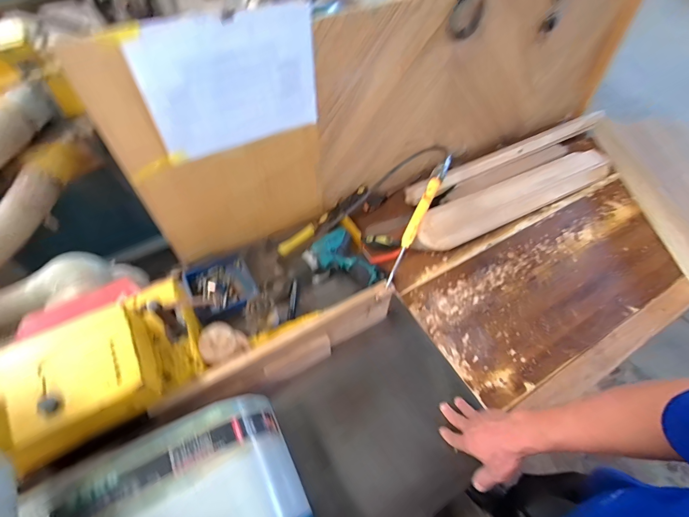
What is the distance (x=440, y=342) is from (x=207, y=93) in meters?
0.67

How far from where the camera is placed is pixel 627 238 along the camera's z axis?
39.33 inches

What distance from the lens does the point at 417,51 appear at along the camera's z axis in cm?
77.6

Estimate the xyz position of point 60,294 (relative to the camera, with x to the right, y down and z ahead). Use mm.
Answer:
(-596, 75, 713)

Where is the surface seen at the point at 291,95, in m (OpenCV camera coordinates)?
(-0.103, -0.313, 0.653)

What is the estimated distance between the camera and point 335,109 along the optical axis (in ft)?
2.44

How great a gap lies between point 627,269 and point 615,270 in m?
0.04

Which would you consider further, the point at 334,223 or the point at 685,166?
the point at 685,166

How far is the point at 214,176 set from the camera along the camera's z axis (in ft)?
2.26

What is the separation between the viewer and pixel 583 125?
4.401ft

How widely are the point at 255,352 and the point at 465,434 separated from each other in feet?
1.28

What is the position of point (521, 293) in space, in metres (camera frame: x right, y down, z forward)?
(0.437, 0.086, 0.841)

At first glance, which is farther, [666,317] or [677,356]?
[677,356]

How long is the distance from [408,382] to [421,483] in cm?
17.0

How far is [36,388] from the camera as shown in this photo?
0.47 metres

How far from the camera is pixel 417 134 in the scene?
94.5 cm

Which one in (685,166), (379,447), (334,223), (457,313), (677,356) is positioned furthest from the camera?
(677,356)

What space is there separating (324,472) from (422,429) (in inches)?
7.58

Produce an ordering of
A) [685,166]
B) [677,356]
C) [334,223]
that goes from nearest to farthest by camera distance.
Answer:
[334,223]
[685,166]
[677,356]

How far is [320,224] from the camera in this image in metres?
0.87

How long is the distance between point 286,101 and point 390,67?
0.904 ft

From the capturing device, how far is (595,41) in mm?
1207

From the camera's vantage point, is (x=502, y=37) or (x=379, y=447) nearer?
(x=379, y=447)
